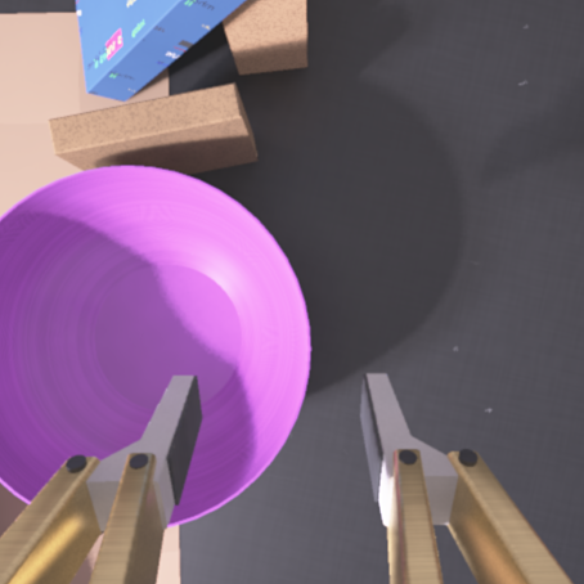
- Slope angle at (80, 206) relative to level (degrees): 68°
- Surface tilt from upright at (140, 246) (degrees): 54°
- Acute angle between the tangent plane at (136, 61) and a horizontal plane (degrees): 90°
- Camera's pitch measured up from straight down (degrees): 3°
